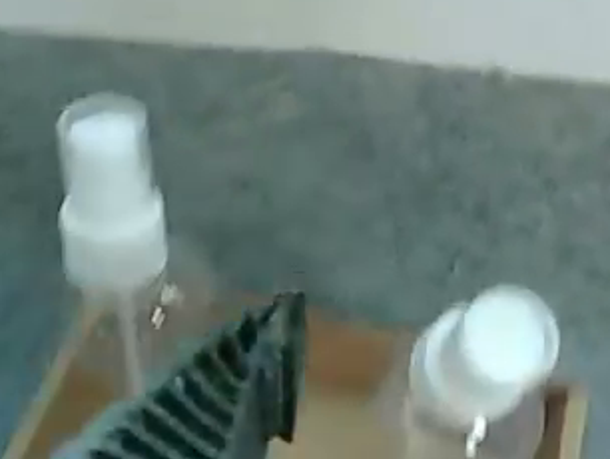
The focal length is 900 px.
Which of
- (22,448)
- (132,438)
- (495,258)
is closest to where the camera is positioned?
(132,438)

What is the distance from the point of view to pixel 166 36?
1.300 ft

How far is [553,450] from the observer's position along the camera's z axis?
257mm

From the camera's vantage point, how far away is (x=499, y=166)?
1.138 ft

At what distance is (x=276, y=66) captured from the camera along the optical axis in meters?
0.38

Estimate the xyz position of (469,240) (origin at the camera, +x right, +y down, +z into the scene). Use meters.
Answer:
(0.061, 0.004, 0.332)

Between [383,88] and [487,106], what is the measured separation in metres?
0.04

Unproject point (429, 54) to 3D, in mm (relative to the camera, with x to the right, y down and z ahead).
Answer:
(53, -74, 374)

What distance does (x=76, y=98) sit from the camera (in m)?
0.38

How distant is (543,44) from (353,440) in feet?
0.57

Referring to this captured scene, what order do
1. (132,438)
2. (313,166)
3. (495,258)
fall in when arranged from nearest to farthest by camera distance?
(132,438), (495,258), (313,166)

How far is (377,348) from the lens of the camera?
27.6 centimetres

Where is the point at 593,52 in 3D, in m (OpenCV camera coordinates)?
(0.118, -0.072, 0.355)

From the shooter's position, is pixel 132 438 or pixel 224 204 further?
pixel 224 204

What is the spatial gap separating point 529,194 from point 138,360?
0.549 feet

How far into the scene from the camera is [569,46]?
0.35m

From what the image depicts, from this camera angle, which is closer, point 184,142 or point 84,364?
point 84,364

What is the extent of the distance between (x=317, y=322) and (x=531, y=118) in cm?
13.9

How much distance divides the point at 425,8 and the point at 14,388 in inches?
8.09

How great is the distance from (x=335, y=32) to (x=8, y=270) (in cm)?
15.8

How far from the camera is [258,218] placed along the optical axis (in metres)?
0.35

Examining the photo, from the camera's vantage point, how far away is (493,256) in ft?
1.07

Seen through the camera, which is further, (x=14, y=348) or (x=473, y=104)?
(x=473, y=104)
